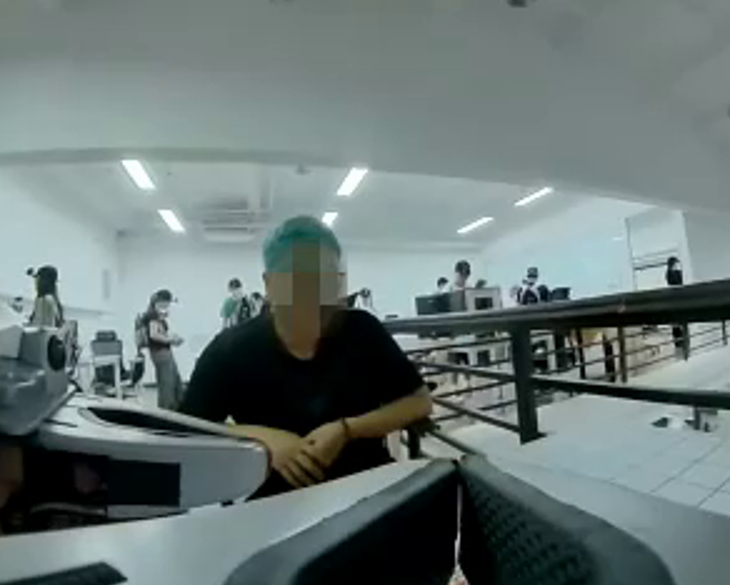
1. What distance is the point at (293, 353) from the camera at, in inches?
37.2 inches
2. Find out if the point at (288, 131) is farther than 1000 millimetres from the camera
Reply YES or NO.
YES
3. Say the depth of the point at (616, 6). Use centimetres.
223.1 centimetres
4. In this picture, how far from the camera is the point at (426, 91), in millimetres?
2700 millimetres
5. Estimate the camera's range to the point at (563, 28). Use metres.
2.630 metres
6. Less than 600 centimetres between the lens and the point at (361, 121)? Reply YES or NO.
YES
